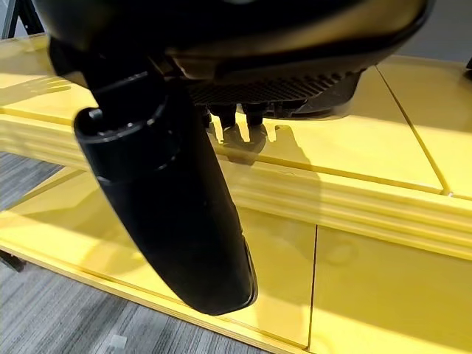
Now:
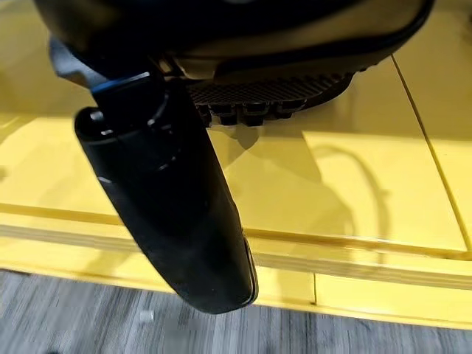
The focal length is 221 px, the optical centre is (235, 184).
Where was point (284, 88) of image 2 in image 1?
on the gripper
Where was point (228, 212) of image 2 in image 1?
on the gripper
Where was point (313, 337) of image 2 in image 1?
out of view
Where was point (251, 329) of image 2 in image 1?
out of view
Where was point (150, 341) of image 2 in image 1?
out of view
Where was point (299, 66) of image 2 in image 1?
on the gripper
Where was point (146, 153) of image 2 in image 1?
on the gripper
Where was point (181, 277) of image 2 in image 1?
on the gripper
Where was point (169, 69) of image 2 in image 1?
on the gripper
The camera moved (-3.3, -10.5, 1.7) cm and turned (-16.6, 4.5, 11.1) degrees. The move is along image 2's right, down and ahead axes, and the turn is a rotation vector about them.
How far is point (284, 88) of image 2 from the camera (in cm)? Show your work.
In image 1: it moves with the camera, so can't triangulate
Depth by eye ≈ 7.1 cm
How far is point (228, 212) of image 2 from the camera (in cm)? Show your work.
In image 1: it moves with the camera, so can't triangulate
Depth by eye ≈ 7.2 cm
